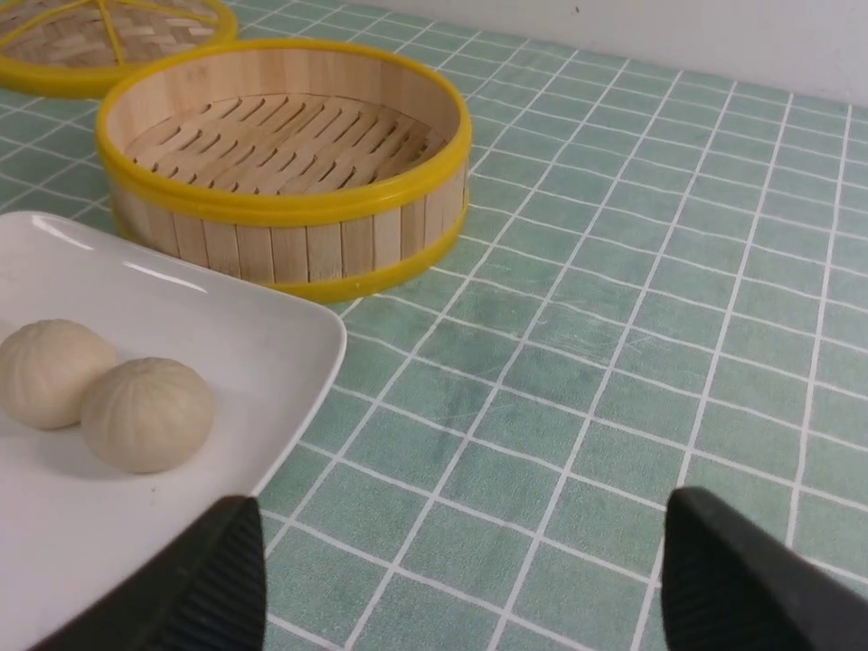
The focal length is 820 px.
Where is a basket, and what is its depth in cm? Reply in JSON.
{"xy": [285, 143], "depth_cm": 55.2}
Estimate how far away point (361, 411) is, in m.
0.397
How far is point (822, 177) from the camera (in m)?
0.601
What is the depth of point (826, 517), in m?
0.358
